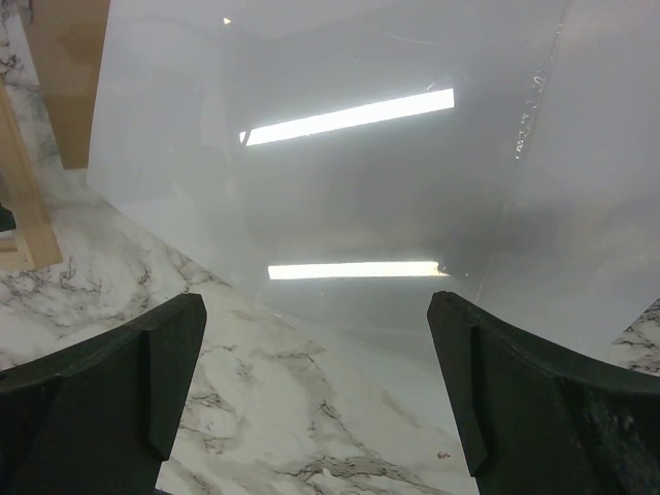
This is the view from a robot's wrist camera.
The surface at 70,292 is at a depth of 0.318 meters.
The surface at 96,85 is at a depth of 0.240 meters.
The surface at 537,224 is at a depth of 0.167 meters.
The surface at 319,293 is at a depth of 0.221 meters.
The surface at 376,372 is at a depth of 0.222 meters.
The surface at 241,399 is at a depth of 0.274 meters.
